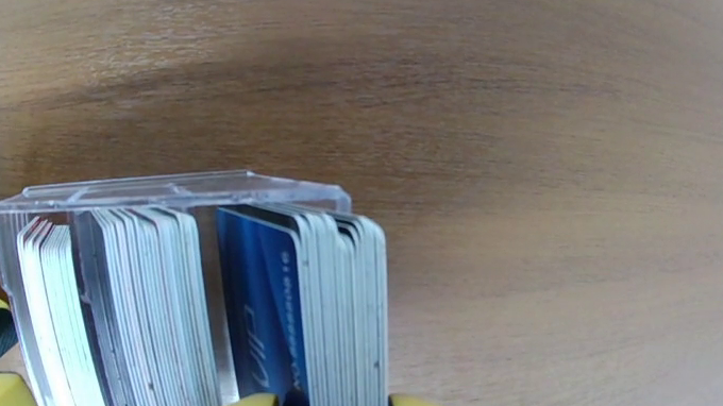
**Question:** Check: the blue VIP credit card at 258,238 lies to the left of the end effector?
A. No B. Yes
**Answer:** B. Yes

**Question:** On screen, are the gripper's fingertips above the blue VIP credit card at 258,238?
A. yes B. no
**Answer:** B. no

